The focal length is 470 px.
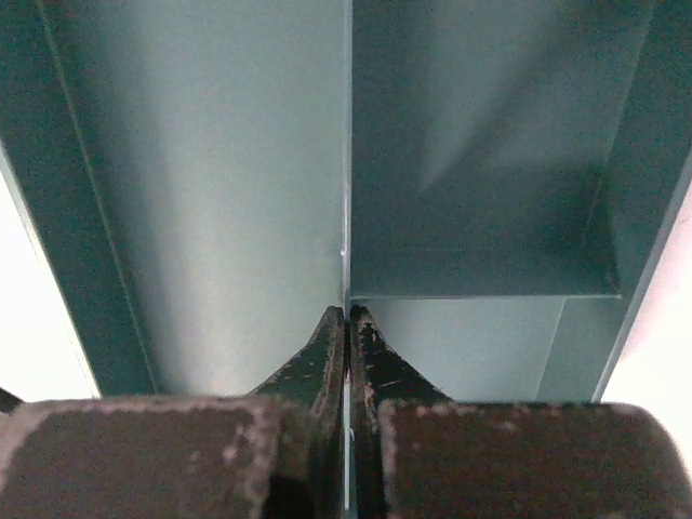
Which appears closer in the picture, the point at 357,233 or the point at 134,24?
the point at 134,24

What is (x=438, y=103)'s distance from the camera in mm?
133

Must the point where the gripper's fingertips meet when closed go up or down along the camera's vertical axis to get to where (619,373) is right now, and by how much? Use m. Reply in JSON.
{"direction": "down", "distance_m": 0.032}

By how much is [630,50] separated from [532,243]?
6.1 centimetres

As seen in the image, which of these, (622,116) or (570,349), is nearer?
(622,116)

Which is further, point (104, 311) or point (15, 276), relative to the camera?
point (15, 276)

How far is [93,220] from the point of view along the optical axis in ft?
0.445

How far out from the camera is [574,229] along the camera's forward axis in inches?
5.97

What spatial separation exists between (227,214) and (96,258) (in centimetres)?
4.1

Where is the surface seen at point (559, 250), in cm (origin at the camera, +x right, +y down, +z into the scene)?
(7.1, -0.3, 15.3)

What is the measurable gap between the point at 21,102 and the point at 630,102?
158mm

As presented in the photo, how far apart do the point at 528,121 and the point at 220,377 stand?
0.458 ft

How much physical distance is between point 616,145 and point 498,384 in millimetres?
102

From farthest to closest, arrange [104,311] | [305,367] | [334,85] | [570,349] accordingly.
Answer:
[570,349], [104,311], [334,85], [305,367]

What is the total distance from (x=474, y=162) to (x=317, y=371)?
0.085 meters

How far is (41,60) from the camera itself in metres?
0.111

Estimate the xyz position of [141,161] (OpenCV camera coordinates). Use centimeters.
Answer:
(-5.8, -2.8, 13.1)

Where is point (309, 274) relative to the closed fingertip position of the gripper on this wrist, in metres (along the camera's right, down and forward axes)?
(-0.013, -0.013, 0.004)

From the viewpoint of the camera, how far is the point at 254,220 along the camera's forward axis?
142 millimetres

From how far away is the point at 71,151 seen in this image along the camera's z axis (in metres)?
0.124

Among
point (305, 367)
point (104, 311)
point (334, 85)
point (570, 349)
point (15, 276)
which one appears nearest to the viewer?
point (305, 367)

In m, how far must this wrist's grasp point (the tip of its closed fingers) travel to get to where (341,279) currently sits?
0.013

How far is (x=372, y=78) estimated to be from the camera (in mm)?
129

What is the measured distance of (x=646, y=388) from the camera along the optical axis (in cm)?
20.2

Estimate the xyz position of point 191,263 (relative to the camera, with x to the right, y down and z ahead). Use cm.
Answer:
(-5.0, 0.1, 15.0)

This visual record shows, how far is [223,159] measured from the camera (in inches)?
5.18

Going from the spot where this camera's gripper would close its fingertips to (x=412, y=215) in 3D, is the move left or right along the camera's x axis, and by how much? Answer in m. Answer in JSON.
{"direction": "right", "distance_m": 0.021}
